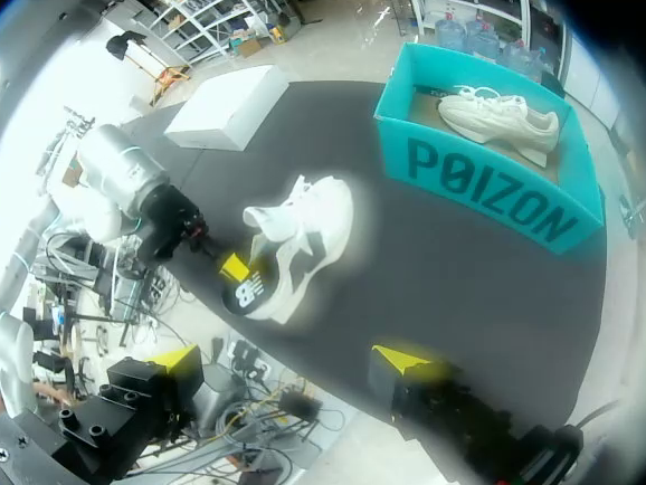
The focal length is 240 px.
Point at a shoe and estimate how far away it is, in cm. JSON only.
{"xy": [302, 236], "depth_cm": 35.9}
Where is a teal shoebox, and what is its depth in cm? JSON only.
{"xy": [426, 165], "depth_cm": 30.3}
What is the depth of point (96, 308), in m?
2.177
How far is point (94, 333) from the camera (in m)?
2.396
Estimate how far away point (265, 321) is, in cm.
45.0
